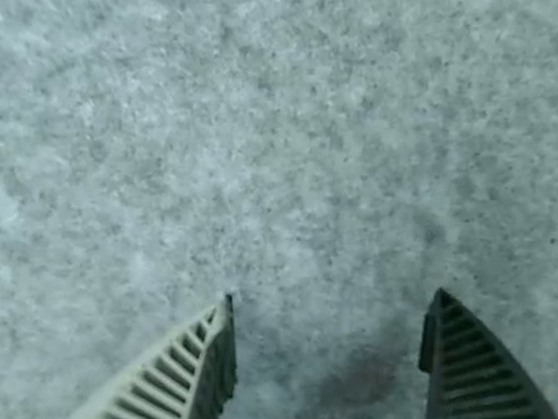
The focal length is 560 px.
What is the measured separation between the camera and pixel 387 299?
0.120 meters

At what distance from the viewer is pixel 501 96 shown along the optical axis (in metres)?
0.120

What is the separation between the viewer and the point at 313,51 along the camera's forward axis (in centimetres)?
11.4

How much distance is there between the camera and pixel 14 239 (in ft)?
0.354

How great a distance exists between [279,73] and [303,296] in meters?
0.045

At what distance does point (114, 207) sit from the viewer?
0.361ft

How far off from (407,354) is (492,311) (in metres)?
0.022

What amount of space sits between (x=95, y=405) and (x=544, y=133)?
0.105 meters

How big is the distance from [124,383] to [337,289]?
4.7 centimetres

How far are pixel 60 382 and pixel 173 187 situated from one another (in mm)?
45

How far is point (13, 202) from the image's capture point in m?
0.107

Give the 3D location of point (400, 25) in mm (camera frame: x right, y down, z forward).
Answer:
(25, -37, 116)

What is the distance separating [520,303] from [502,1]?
0.214 ft

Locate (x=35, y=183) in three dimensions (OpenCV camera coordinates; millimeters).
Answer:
(-45, -5, 108)

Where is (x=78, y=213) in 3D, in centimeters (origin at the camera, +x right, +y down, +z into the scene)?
(-3.8, 0.1, 10.9)

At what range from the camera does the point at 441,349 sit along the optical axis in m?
0.102

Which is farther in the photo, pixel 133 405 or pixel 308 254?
pixel 308 254

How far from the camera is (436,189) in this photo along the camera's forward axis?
0.120m

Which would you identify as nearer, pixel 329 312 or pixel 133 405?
pixel 133 405

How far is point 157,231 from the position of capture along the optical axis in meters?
0.111
